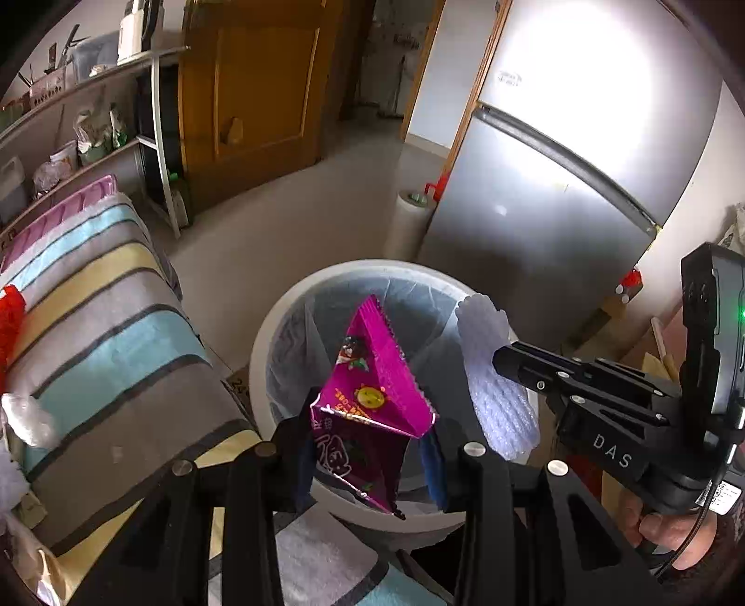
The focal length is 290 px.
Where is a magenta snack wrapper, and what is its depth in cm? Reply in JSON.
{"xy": [371, 407], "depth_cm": 8.1}
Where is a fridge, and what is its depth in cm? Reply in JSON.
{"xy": [549, 158], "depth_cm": 42.2}
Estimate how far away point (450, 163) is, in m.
1.013
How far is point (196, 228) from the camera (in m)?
0.952
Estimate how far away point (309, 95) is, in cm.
105.6
